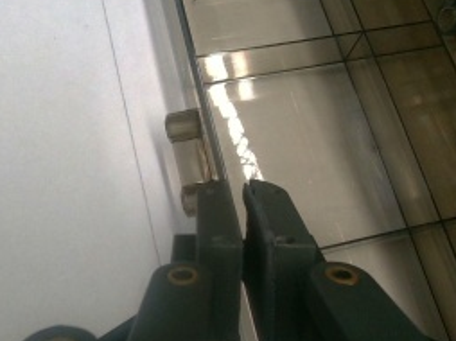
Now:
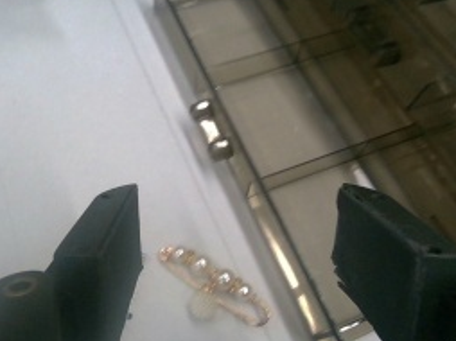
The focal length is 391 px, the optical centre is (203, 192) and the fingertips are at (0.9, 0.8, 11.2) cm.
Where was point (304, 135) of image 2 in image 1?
[333, 181]
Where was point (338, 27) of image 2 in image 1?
[419, 18]
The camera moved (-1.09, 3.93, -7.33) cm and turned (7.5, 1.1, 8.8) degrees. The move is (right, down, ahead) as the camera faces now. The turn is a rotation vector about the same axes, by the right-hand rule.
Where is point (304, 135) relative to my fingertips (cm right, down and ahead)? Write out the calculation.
Same point in image 1: (333, 181)
Lens distortion: small
Without the rotation = (333, 181) rotated by (-7.5, -1.1, -8.8) degrees = (326, 213)
Disparity in y = 213 − 135 = 78 px
Pixels from centre = 213 − 192 = 21 px
Depth = (focal length × move down − pixels from centre × move ahead) ÷ disparity = (391 × 3.93 − 21 × (-7.33)) ÷ 78 = (1536.63 − (-153.93)) ÷ 78 = 1690.56 ÷ 78 = 21.7 cm
Right of the camera = (x − centre x) × depth ÷ focal length = (304 − 203) × 21.7 ÷ 391 = 5.6 cm
Down from the camera = (y − centre y) × depth ÷ focal length = (135 − 192) × 21.7 ÷ 391 = -3.2 cm
From the fingertips = (right, down, depth) − fingertips = (5.6, -3.2, 21.7) − (0.9, 0.8, 11.2) = (4.7, -4.0, 10.5) cm
Would closing now pinch that exact spot? no
